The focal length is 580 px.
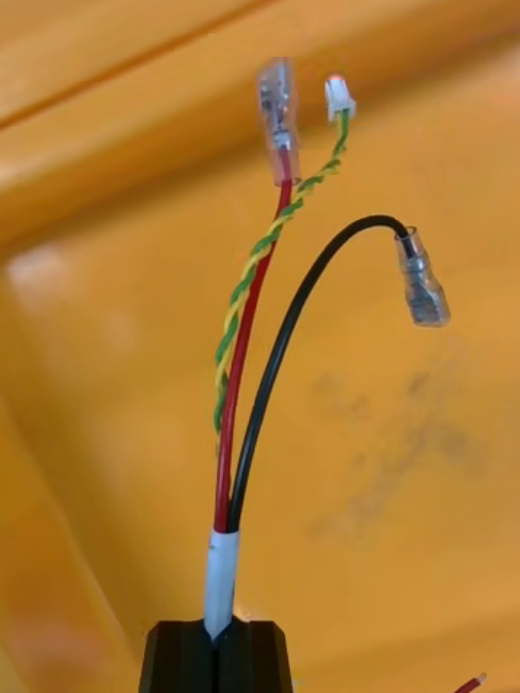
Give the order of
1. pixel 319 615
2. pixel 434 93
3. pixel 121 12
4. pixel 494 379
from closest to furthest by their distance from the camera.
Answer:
pixel 121 12
pixel 434 93
pixel 494 379
pixel 319 615

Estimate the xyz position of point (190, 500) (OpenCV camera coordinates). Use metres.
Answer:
(-0.030, 0.066, 0.243)

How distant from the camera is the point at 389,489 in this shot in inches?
9.45

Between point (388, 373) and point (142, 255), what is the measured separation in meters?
0.106

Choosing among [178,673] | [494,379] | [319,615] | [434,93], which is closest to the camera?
[178,673]

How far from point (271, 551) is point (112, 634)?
8.5cm

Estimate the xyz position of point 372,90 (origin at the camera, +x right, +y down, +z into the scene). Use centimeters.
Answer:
(3.9, -8.9, 20.4)

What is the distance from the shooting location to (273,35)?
141mm

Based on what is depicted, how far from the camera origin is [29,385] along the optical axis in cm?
23.2

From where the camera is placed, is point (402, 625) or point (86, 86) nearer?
point (86, 86)

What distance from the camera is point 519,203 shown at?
21.2cm

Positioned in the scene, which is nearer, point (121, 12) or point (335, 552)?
point (121, 12)

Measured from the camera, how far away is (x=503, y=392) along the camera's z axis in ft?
0.752

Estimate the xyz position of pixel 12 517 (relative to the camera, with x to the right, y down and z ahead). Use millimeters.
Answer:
(-98, 68, 218)

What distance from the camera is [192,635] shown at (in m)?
0.100

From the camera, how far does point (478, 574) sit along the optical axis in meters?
0.249

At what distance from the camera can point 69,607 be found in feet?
0.768

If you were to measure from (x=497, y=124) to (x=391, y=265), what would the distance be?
5.9 cm

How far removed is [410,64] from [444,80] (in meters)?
0.017

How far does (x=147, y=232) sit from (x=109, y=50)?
8.1 centimetres

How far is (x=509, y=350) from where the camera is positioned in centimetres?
22.5

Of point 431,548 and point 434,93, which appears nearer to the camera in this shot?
point 434,93

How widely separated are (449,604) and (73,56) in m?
0.252
